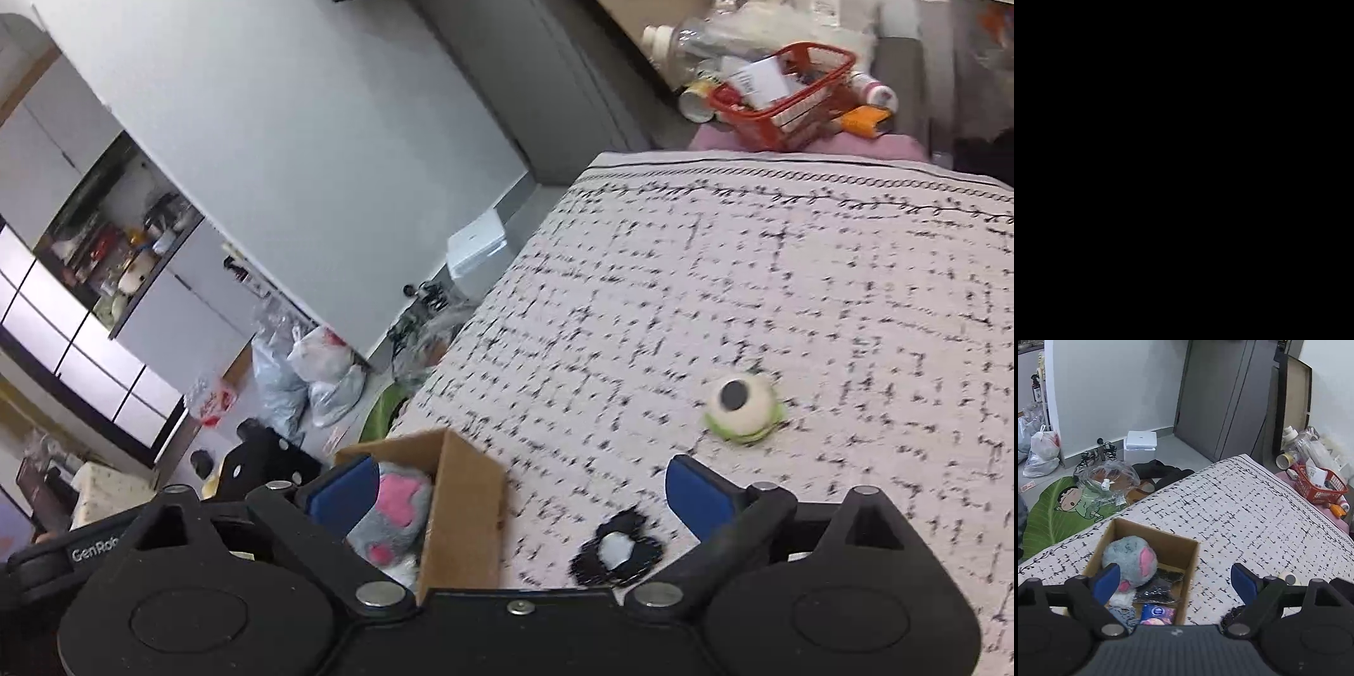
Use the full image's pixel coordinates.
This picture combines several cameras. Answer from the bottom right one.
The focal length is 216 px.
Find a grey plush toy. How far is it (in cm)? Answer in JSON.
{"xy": [1130, 559], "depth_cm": 31.0}
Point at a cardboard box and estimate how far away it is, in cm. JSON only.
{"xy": [1173, 552], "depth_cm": 37.0}
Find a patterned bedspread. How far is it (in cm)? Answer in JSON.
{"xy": [1250, 507], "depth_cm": 53.5}
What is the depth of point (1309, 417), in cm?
84.8
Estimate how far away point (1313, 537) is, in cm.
49.5
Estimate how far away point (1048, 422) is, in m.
1.13
